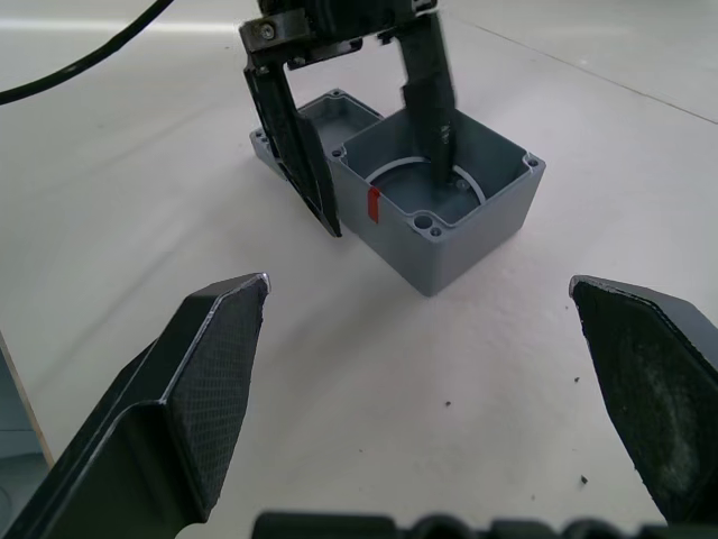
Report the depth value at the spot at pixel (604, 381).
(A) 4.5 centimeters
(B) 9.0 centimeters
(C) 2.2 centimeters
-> (B)
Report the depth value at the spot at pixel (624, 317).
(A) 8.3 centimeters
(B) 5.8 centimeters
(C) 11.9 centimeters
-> (A)
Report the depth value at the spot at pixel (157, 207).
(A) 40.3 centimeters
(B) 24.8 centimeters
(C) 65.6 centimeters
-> (B)
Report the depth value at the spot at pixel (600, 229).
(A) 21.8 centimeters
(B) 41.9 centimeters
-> (A)
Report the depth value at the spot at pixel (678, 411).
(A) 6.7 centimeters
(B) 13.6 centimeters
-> (A)
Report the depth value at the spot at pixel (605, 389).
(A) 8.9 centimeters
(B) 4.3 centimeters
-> (A)
